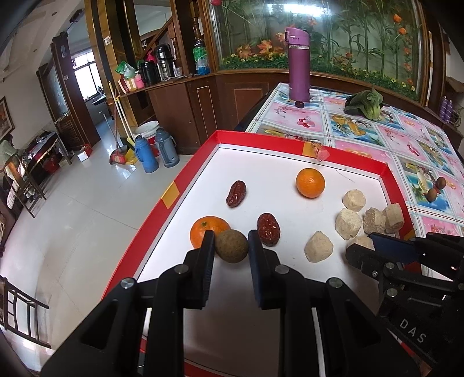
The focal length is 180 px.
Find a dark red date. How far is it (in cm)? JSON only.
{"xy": [269, 229], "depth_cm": 14.4}
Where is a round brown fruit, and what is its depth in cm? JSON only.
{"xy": [231, 246], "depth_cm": 10.5}
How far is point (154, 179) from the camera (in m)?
1.496
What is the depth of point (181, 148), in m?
1.650
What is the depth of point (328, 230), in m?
0.152
